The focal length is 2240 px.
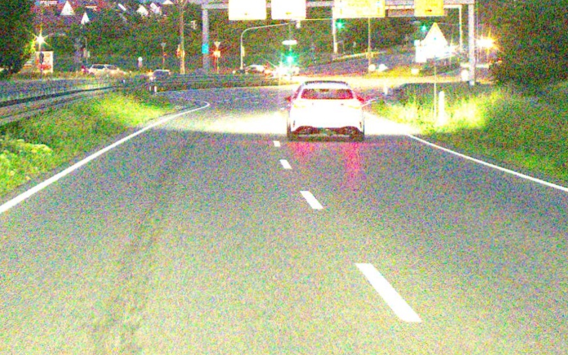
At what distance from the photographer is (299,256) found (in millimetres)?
18527

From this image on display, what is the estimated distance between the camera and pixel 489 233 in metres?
21.3

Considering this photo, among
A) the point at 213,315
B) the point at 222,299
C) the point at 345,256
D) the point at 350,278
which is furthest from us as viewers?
the point at 345,256

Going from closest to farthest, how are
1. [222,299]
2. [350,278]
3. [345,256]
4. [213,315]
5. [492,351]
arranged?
1. [492,351]
2. [213,315]
3. [222,299]
4. [350,278]
5. [345,256]

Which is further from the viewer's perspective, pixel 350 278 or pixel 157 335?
pixel 350 278

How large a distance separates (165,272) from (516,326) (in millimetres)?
4159

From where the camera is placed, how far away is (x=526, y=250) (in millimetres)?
19526

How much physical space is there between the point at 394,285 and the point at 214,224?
6.63m

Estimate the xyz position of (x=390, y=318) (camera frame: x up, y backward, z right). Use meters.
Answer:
(-0.87, -14.00, 0.66)

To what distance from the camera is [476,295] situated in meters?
15.5

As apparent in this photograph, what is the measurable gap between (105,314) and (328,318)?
143 cm

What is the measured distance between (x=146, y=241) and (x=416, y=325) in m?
6.86

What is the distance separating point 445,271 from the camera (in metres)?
17.4

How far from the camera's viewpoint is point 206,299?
15056 mm

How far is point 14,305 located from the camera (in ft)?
47.8

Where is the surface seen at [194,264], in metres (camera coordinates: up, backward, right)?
(-0.69, -17.75, -0.71)

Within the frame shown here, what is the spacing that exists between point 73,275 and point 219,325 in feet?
11.5

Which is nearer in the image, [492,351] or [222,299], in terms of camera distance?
[492,351]

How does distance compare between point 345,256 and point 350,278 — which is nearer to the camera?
point 350,278

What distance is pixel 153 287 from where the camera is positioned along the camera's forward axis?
621 inches

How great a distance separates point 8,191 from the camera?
26.7m

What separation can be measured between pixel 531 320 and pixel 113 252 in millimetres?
5694

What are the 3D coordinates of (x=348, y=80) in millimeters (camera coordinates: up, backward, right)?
(2274, -52715, 1514)
